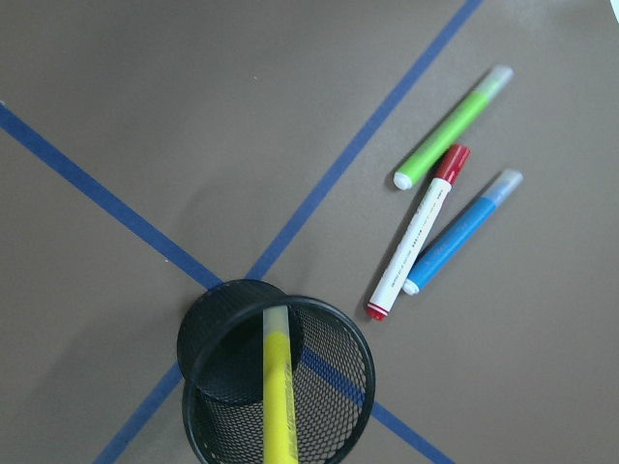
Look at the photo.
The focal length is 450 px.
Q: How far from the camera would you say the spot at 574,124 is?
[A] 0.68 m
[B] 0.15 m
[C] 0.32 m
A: [C]
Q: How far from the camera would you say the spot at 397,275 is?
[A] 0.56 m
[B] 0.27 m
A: [B]
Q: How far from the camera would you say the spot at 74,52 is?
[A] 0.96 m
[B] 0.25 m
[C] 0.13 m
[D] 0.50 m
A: [B]
